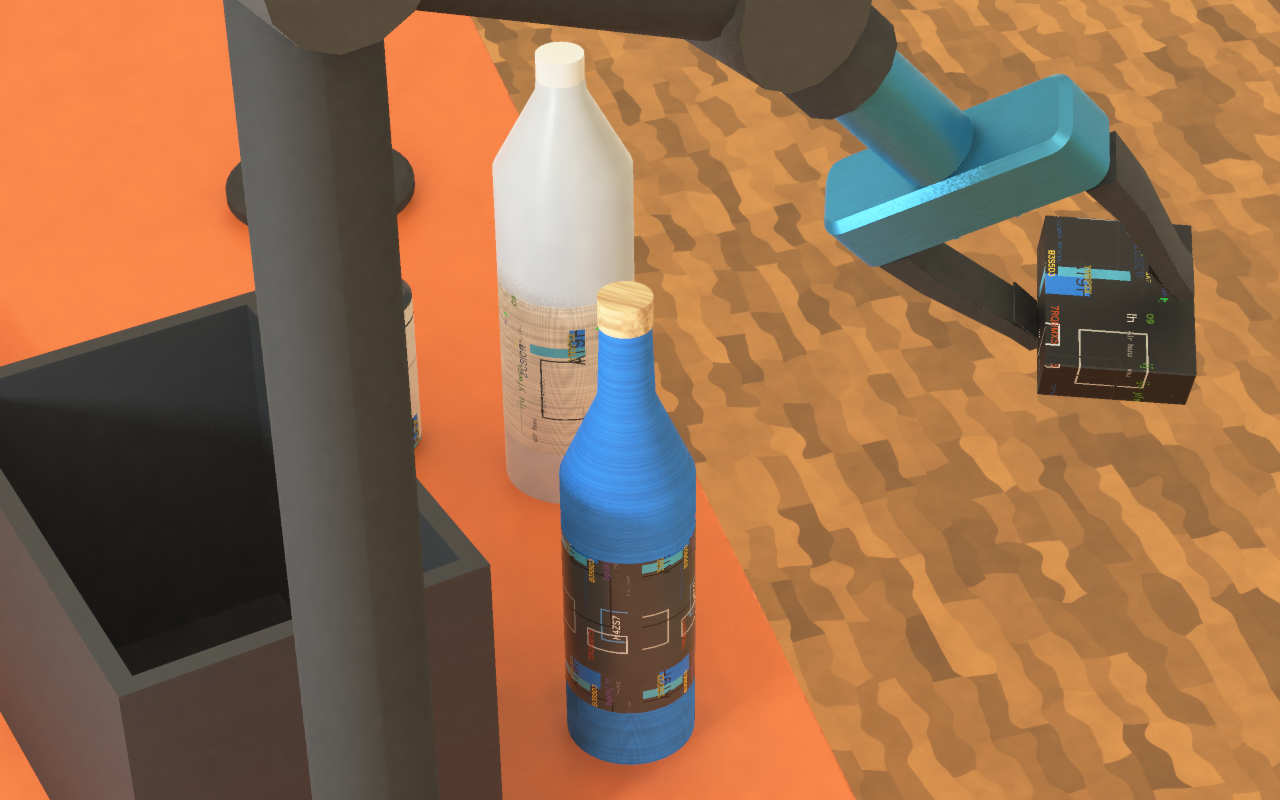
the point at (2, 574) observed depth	144 centimeters
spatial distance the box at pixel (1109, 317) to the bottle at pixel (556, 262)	44 centimeters
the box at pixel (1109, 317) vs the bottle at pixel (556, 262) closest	the box
